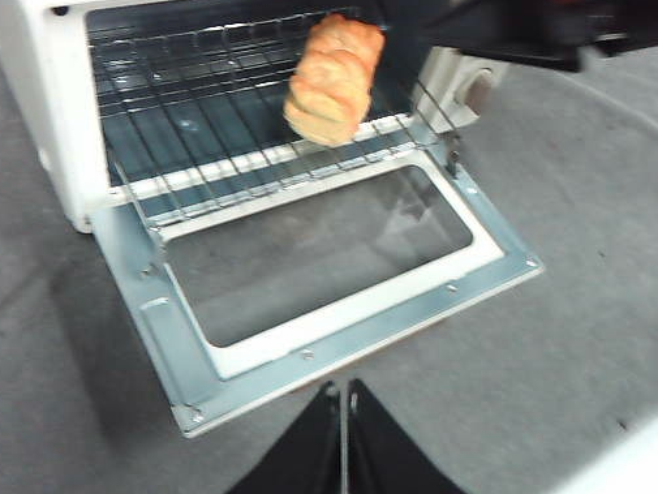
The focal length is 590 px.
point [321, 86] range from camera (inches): 15.8
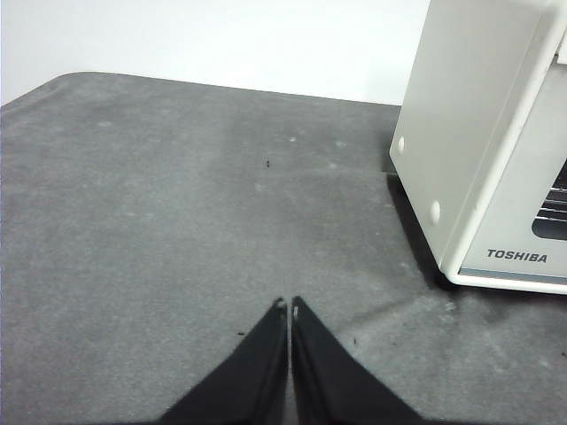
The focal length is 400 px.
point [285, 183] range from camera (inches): 17.0
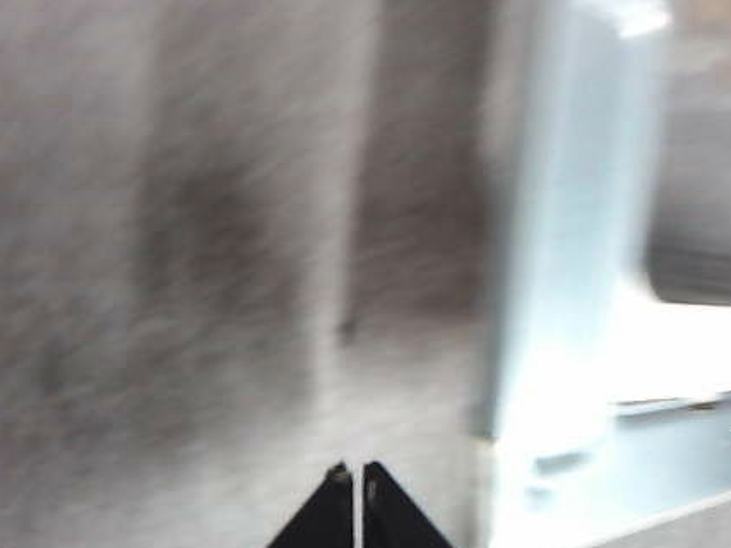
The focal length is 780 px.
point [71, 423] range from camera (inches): 4.4
